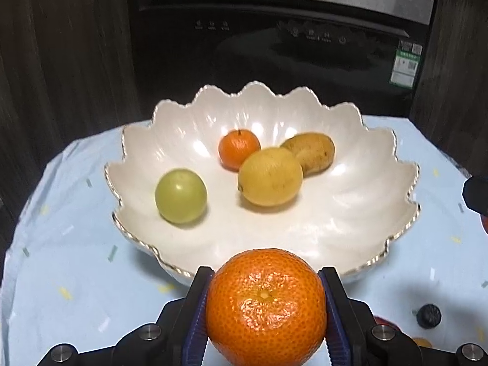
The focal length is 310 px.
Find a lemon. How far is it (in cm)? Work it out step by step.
Location: (270, 176)
Endpoints: (240, 192), (299, 163)
Size in the image = √((299 - 240)² + (192 - 163)²) = 66 px
True size ≈ 6.0 cm
Depth = focal length × true size / size in the image = 310 × 6.0 / 66 = 28.2 cm
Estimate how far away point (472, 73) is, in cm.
42.6
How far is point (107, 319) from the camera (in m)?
0.203
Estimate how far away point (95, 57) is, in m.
0.527
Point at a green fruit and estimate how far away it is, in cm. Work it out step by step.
Location: (182, 194)
Endpoints: (181, 169), (181, 223)
Size in the image = 223 - 169 = 54 px
True size ≈ 4.8 cm
Depth = focal length × true size / size in the image = 310 × 4.8 / 54 = 27.6 cm
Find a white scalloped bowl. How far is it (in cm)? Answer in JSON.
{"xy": [348, 212], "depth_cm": 29.9}
